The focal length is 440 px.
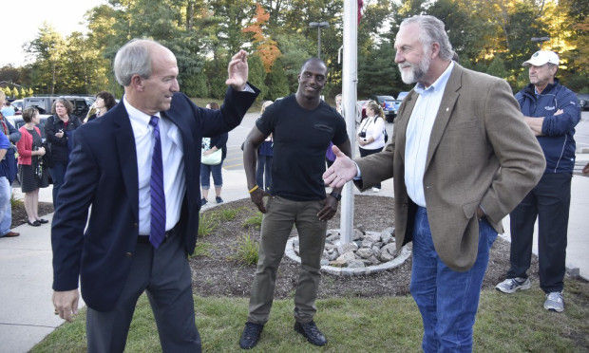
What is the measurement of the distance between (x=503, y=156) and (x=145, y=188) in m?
1.89

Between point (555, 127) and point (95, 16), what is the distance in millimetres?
55541

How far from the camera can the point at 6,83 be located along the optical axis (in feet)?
150

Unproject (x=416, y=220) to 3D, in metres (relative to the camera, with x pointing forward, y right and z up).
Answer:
(2.78, 0.77, -0.28)

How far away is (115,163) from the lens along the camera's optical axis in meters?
2.21

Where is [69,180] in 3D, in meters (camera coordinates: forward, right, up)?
(2.17, -1.11, -0.02)

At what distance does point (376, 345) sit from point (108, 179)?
2.54 meters

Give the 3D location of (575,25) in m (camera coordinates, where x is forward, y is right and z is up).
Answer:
(38.06, 24.25, 13.09)

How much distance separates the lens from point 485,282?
4.93 m

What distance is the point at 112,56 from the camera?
37.2 m

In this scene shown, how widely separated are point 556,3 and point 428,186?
50.5 m

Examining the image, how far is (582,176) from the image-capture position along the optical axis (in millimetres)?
11047

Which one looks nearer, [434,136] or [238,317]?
[434,136]

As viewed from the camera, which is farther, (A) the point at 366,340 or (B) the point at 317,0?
(B) the point at 317,0

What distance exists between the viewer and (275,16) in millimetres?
49281

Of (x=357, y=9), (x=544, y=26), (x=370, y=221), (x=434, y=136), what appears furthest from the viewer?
(x=544, y=26)

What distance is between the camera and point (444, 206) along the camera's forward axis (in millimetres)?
2385

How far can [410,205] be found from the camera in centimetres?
280

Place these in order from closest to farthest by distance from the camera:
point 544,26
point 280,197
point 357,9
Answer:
point 280,197 < point 357,9 < point 544,26

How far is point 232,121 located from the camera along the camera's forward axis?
2818 mm

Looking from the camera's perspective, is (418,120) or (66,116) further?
(66,116)

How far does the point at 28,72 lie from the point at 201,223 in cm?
5242

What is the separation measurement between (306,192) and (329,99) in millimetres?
44958
